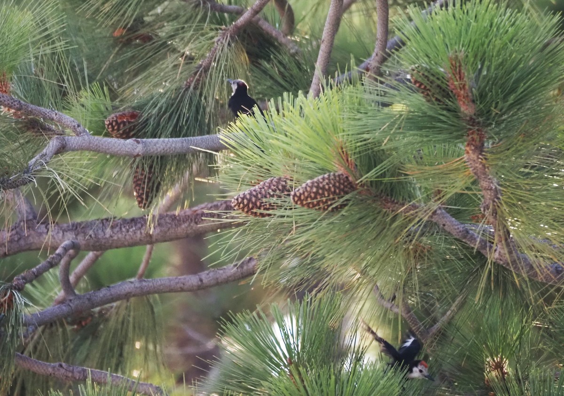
- the woodpecker with red nape patch located at (x=403, y=355) z-depth: 2.0 metres
